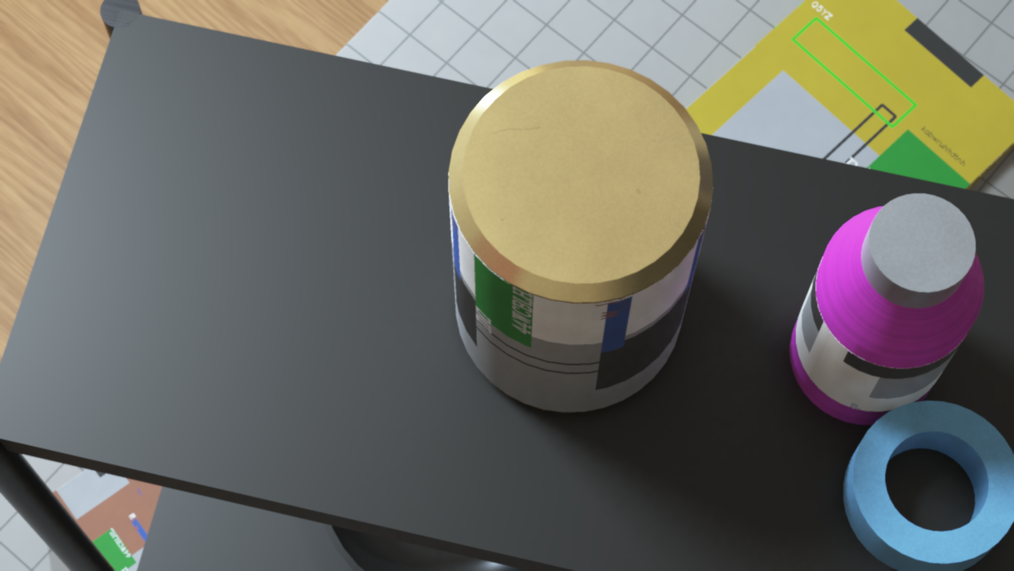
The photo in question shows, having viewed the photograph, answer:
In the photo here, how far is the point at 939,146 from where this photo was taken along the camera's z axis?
128.7 centimetres

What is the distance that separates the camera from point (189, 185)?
678mm

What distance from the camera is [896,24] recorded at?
131.8 centimetres

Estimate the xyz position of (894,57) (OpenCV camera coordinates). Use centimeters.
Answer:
(25.1, -14.8, 130.9)

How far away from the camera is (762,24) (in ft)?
4.386

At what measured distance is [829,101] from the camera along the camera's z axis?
4.259ft

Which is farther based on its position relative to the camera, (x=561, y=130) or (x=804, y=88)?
(x=804, y=88)

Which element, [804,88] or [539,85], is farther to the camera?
[804,88]

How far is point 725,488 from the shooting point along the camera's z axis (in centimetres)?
64.2

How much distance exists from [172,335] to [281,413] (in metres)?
0.045

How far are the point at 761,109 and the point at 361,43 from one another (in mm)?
266

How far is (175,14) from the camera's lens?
201.6 centimetres

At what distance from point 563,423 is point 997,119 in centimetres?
72.6

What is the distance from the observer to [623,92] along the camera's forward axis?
0.569 meters

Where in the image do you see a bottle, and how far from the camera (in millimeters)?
(887, 308), 576 millimeters

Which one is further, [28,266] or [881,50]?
[28,266]

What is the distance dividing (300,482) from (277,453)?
0.040 feet

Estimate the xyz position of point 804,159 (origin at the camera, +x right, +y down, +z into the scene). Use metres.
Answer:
(0.101, -0.043, 0.682)
